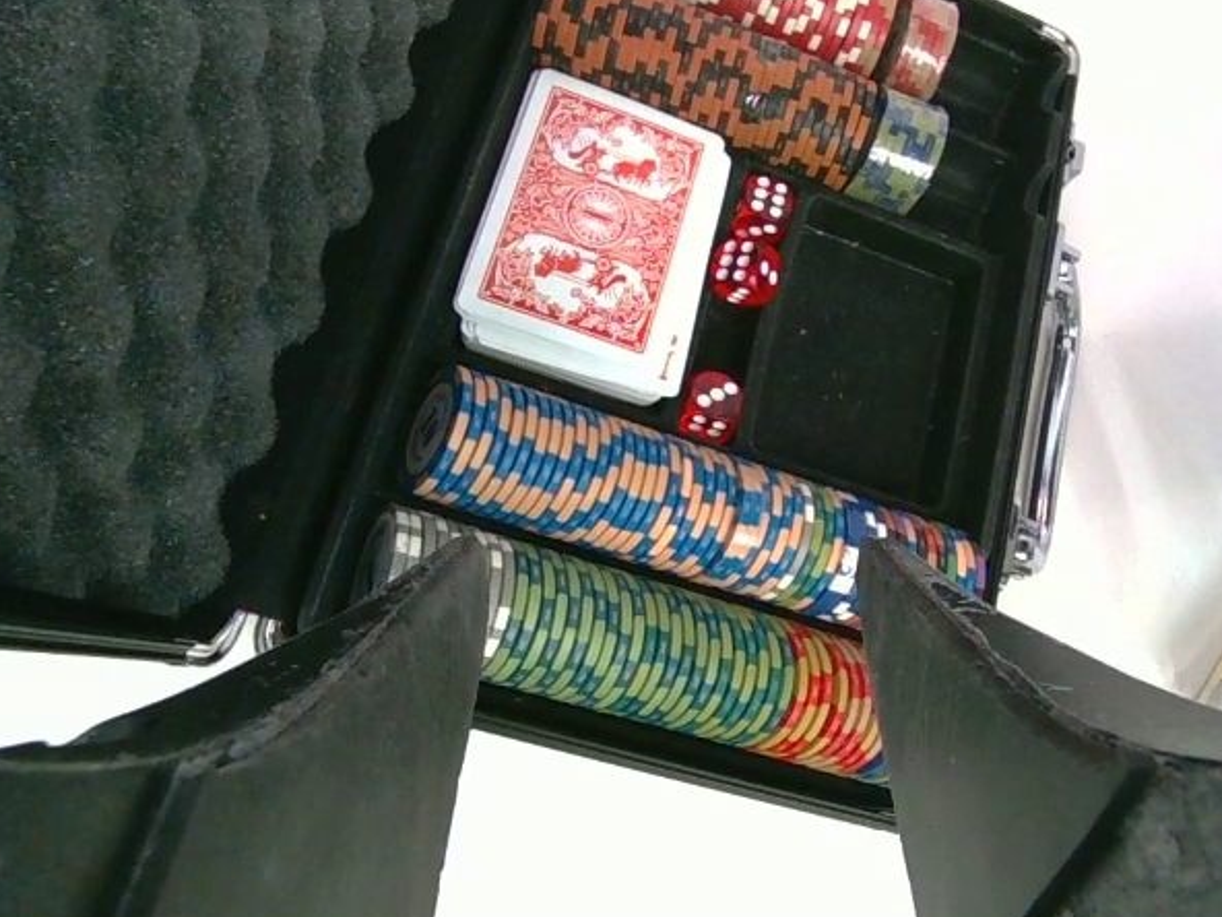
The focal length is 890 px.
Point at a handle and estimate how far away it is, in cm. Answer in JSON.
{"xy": [1033, 538], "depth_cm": 29.9}
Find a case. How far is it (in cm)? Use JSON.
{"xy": [905, 358], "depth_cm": 32.3}
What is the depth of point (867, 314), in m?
0.323
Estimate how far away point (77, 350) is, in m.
0.162
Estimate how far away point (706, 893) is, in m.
0.275
